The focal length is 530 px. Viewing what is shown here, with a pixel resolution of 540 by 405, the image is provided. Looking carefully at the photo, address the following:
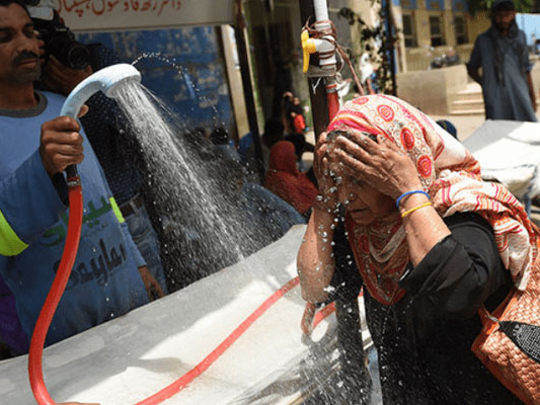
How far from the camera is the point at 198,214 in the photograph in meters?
2.70

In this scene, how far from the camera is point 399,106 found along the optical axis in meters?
1.34

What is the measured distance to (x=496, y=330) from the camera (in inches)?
51.1

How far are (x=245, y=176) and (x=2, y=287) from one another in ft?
5.92

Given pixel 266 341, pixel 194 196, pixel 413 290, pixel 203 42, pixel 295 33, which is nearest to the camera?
pixel 413 290

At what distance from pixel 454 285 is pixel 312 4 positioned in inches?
42.1

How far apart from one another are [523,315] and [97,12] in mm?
2537

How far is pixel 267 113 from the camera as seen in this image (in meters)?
10.9

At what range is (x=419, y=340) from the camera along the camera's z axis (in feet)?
4.91

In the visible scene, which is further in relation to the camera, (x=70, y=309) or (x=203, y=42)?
(x=203, y=42)

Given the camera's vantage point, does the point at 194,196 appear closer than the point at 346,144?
No

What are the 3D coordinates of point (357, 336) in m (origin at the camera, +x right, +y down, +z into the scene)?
(0.29, 0.45, 1.74)

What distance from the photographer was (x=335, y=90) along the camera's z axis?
5.84ft

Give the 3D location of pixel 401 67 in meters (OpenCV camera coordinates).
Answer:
(3.50, -3.59, 13.84)

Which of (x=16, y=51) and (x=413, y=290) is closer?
(x=413, y=290)

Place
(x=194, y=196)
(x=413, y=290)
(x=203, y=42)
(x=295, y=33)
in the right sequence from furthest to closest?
(x=295, y=33) > (x=203, y=42) > (x=194, y=196) > (x=413, y=290)

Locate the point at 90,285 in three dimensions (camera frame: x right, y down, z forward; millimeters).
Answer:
(-622, 287, 1872)

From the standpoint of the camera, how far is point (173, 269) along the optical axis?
3005 millimetres

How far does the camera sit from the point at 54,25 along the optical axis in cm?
226

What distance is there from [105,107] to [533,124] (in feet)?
11.8

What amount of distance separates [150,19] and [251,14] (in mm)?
8568

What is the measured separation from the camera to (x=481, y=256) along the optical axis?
1222mm

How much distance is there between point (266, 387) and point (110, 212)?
89cm
